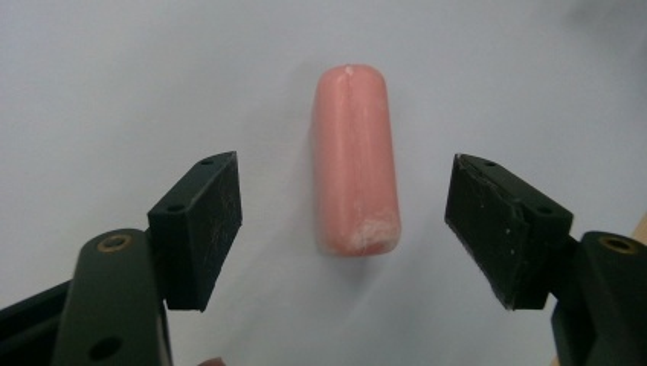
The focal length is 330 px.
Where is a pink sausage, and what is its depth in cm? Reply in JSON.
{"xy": [357, 212], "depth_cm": 12.1}
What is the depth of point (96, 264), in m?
0.065
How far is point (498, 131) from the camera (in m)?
0.194
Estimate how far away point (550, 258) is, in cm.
7.4
